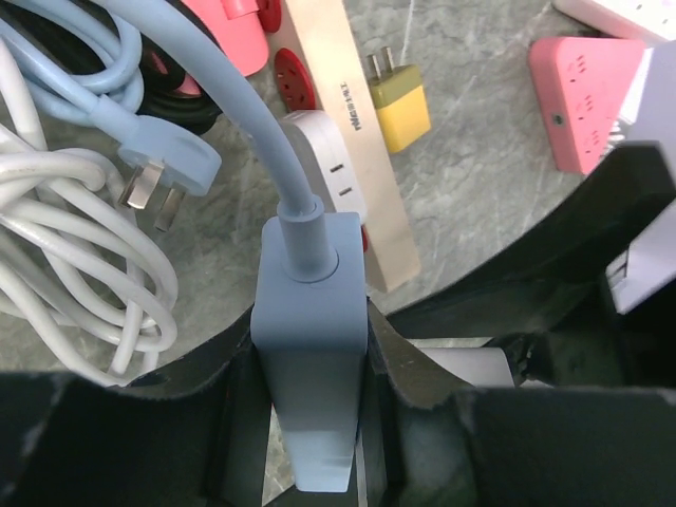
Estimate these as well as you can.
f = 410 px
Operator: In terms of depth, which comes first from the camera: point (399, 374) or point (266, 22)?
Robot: point (399, 374)
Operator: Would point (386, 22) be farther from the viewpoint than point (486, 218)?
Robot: no
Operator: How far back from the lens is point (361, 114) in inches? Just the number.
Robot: 8.6
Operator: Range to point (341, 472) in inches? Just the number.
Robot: 6.9
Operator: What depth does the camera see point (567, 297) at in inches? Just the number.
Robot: 6.1
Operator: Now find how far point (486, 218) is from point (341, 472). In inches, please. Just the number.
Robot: 11.3
